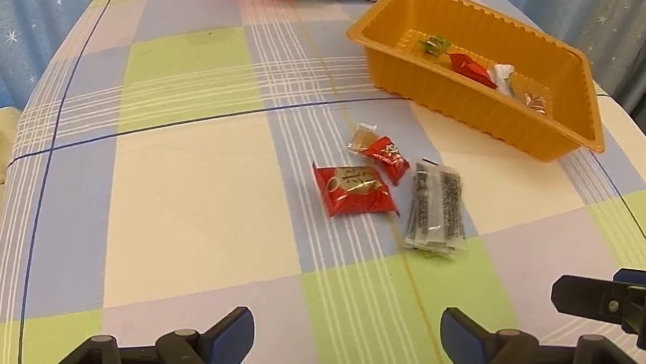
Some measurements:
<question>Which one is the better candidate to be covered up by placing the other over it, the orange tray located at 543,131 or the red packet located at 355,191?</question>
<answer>the red packet</answer>
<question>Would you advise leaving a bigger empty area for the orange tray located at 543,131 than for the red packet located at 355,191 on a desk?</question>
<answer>yes</answer>
